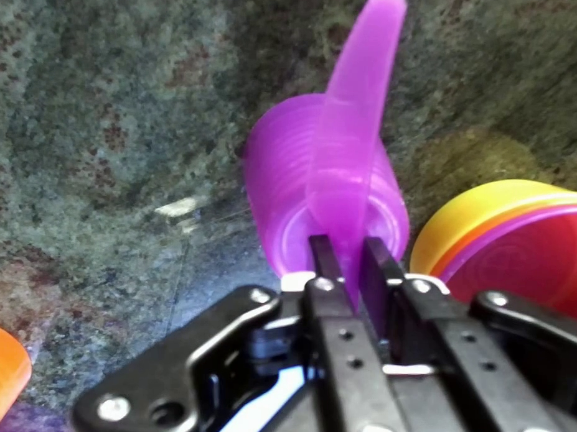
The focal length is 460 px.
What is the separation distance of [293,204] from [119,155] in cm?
11.9

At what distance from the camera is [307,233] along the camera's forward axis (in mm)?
173

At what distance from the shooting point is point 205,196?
25.5cm

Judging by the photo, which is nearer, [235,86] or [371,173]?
[371,173]

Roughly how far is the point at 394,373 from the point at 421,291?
36 millimetres

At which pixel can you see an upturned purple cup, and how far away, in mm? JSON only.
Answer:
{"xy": [277, 160], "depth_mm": 193}

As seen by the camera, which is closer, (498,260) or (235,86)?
(235,86)

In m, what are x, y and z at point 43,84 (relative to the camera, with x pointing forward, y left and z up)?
(0.219, 0.121, 0.065)

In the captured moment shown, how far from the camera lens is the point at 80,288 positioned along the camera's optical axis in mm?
278

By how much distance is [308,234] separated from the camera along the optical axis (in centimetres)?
17.3

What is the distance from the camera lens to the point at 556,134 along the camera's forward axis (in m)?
0.25

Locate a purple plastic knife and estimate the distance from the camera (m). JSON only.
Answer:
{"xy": [358, 97], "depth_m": 0.148}

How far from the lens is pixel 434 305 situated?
0.12m

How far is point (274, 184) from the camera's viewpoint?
0.18 metres

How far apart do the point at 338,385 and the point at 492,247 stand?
0.690 feet

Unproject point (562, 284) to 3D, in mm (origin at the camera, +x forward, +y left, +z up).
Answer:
(279, -161, -41)

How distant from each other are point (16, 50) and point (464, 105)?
22.4cm

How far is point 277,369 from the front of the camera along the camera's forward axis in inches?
4.85

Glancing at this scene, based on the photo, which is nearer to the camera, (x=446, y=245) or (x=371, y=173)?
(x=371, y=173)
